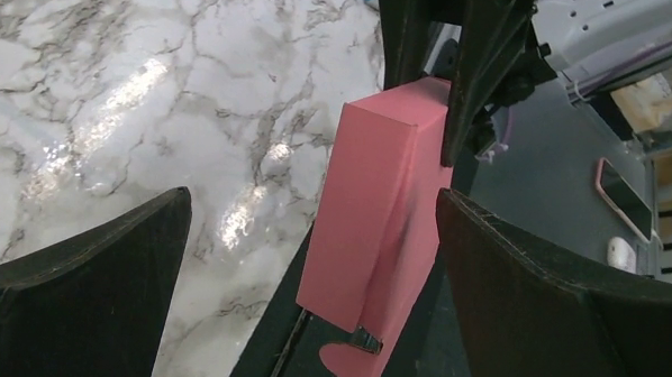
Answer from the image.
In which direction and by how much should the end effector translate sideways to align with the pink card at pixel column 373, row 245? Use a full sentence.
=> For the fingers to line up with the pink card at pixel column 373, row 245, the hand should shift 2.1 cm to the right.
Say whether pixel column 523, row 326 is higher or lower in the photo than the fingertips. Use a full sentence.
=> Pixel column 523, row 326 is lower in the photo.
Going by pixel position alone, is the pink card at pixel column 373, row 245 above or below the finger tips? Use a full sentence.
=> In the 2D image, the pink card at pixel column 373, row 245 is below the finger tips.
